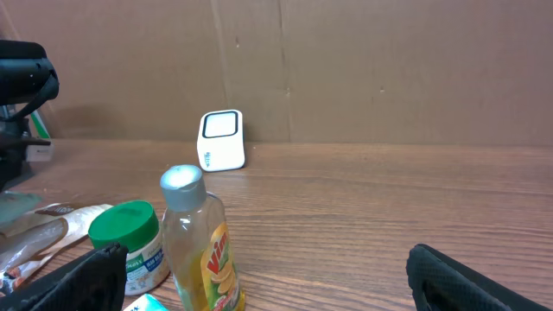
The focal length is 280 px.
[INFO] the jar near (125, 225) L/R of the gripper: left
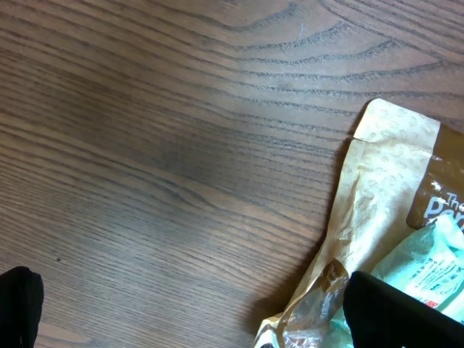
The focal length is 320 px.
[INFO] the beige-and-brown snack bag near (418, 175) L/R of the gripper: right
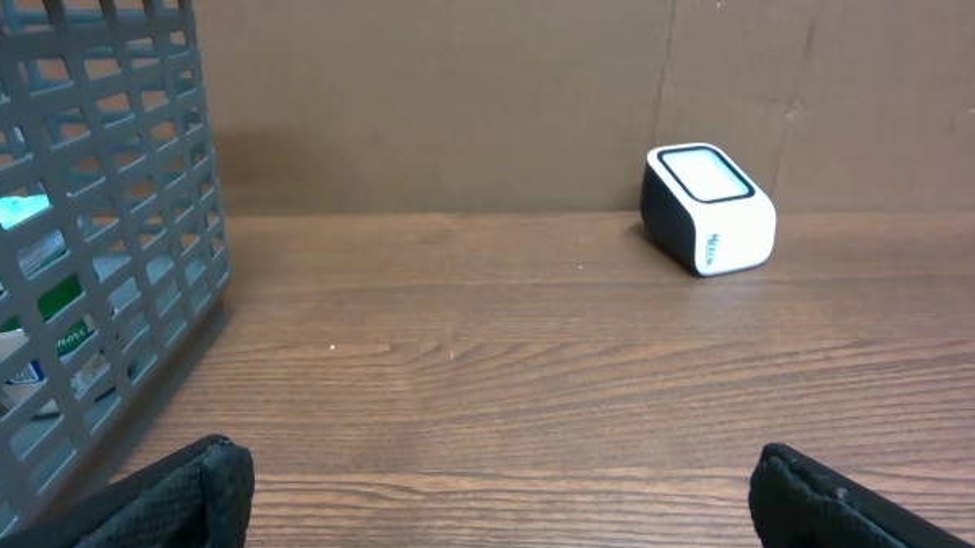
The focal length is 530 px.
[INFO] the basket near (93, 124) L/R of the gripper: left
